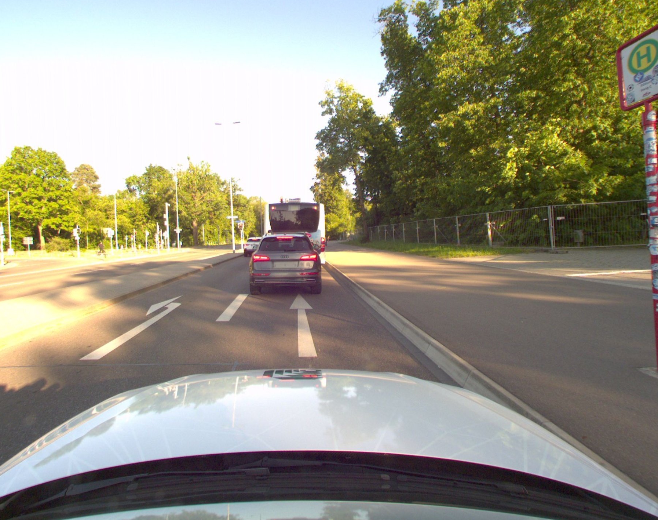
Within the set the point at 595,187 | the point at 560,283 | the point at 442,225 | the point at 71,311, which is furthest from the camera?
the point at 442,225

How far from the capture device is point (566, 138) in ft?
67.1

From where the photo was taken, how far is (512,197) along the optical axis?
63.7 ft

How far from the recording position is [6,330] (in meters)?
5.10

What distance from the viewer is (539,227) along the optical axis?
727 inches

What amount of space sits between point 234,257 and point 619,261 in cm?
2056

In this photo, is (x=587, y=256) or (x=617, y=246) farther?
(x=617, y=246)

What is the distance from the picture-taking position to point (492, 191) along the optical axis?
2123 cm

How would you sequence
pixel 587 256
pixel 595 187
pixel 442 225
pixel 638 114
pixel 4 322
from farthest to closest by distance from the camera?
pixel 442 225 → pixel 595 187 → pixel 587 256 → pixel 4 322 → pixel 638 114

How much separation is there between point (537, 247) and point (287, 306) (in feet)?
48.6

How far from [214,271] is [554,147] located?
57.6ft

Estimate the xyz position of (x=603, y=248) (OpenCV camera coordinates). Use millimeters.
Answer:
(11601, -540, 16730)

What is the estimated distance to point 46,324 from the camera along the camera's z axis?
5730mm

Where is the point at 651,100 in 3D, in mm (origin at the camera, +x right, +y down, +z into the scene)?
(2886, -1438, 3495)

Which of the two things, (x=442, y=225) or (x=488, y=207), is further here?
(x=442, y=225)

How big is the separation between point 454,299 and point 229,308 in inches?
179

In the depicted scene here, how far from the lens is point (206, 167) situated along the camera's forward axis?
67332 millimetres

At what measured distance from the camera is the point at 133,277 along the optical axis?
12.1m

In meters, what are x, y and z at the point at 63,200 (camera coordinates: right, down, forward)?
(-53.05, -11.51, 64.56)

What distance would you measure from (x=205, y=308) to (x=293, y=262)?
7.95 feet

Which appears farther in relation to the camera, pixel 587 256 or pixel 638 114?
pixel 587 256

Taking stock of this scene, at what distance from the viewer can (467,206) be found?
25.4 m

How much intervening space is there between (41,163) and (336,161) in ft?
203
